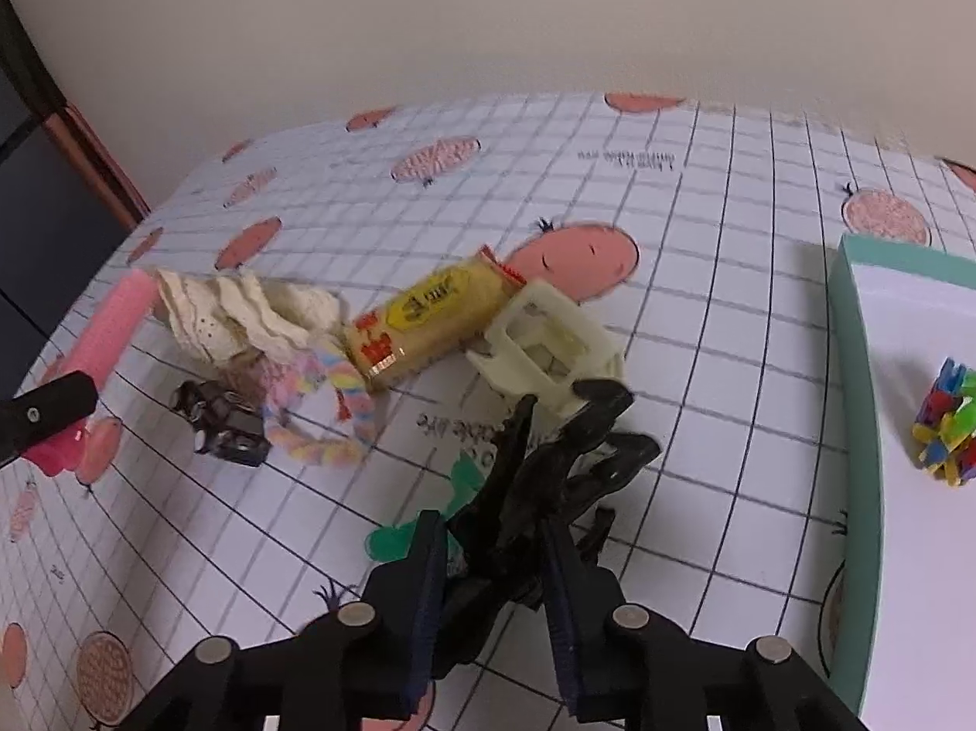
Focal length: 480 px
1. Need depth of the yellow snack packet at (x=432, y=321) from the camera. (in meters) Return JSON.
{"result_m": 0.200}
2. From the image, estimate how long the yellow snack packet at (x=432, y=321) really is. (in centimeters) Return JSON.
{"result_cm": 8.2}
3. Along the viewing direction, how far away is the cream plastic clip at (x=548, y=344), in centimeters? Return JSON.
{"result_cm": 17.5}
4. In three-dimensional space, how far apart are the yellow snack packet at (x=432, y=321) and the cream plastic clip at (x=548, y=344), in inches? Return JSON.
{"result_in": 2.1}
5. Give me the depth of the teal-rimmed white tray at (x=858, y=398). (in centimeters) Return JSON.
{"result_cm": 13.4}
